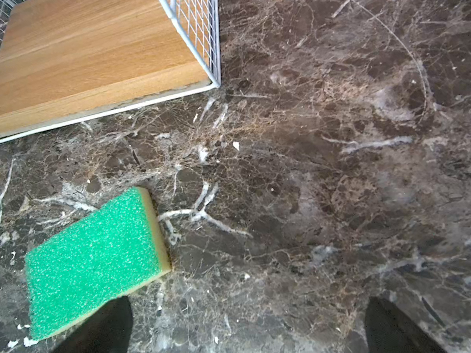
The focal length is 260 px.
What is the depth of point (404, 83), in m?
0.198
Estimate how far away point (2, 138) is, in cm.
30.3
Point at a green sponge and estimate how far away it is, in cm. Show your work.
Pixel: (106, 256)
Opposite edges: (29, 297), (158, 225)
Size in the image = √((158 - 29)² + (297 - 225)²) = 148 px
Actual size ≈ 11.9 cm
Depth = focal length × actual size / size in the image = 260 × 11.9 / 148 = 20.9 cm
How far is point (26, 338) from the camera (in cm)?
22.7
